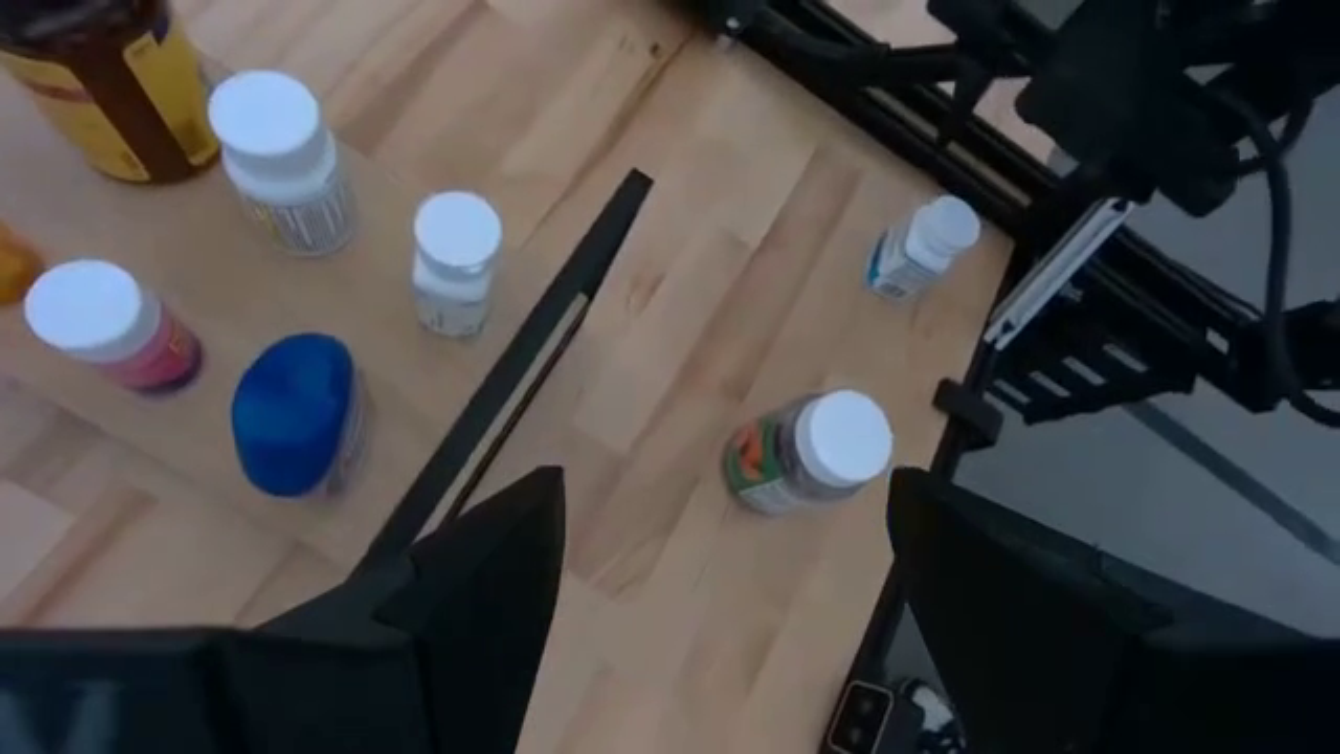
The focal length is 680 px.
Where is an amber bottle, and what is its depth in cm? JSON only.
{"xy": [99, 59], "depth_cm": 27.9}
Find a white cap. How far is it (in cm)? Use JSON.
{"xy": [844, 436], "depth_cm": 36.1}
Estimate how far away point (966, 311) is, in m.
0.559
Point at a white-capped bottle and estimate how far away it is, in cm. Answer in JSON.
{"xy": [281, 149], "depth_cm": 28.9}
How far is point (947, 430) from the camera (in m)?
0.522
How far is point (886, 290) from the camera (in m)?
0.528
